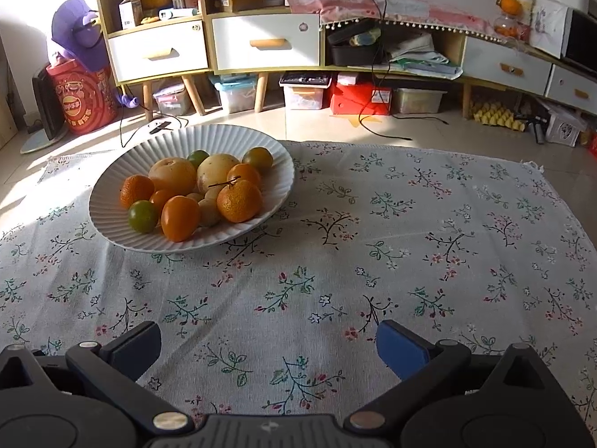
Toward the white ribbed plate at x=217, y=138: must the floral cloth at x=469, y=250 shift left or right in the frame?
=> left
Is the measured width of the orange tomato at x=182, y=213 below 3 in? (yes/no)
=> yes
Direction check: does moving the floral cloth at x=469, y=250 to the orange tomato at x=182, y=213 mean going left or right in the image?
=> left
